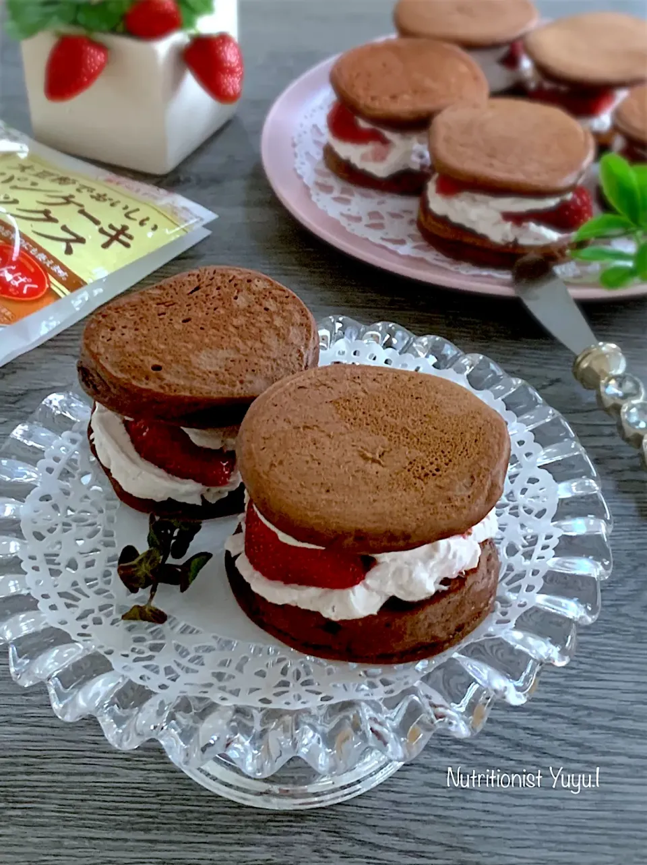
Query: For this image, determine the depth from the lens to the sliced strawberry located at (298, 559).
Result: 364 millimeters
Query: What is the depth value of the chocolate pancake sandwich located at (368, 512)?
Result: 351 millimeters
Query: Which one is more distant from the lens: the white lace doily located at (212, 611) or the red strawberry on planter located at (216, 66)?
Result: the red strawberry on planter
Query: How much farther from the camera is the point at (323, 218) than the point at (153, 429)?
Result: 153 millimeters
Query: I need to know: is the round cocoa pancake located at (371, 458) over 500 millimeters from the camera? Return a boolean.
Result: false
